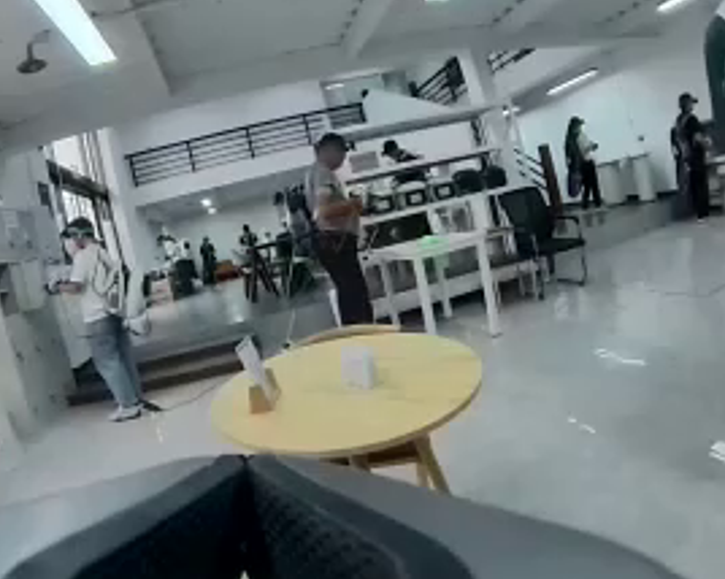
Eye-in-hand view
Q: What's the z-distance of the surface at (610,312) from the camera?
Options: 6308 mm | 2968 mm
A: 2968 mm
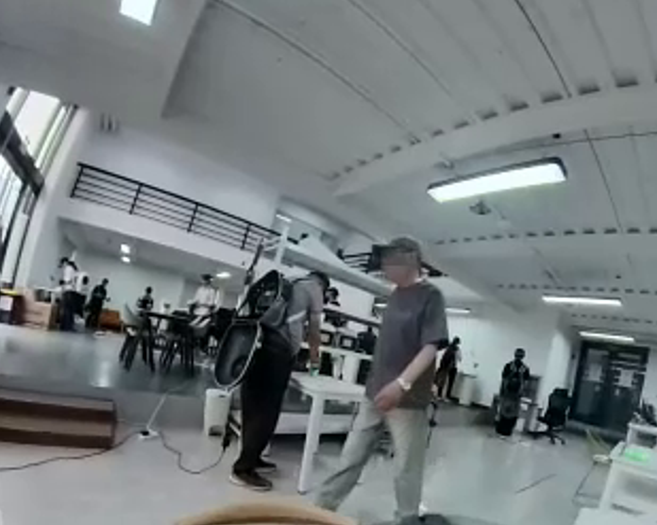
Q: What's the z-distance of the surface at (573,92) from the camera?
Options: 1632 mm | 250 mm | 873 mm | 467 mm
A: 1632 mm
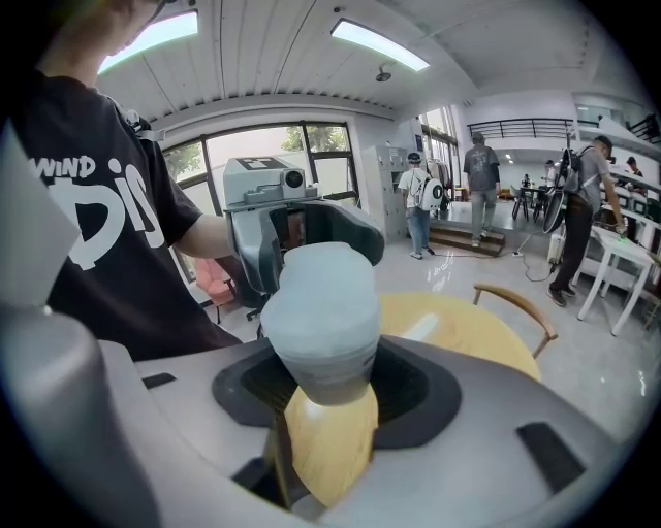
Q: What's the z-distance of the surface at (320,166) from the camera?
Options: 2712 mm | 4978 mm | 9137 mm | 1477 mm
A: 2712 mm
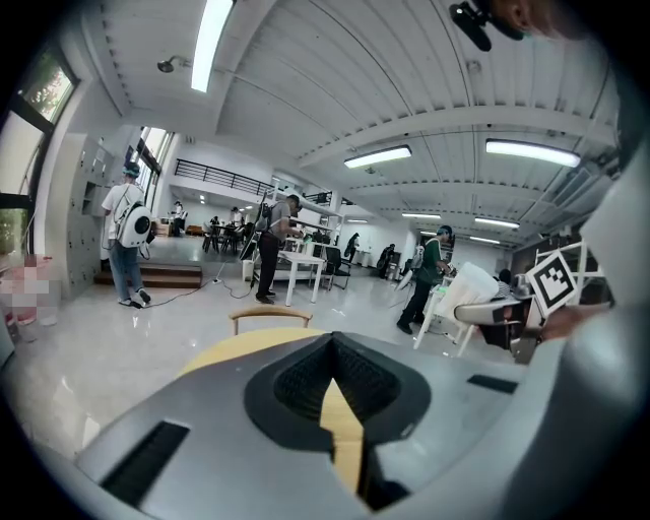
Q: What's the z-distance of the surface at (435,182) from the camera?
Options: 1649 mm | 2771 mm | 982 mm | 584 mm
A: 2771 mm
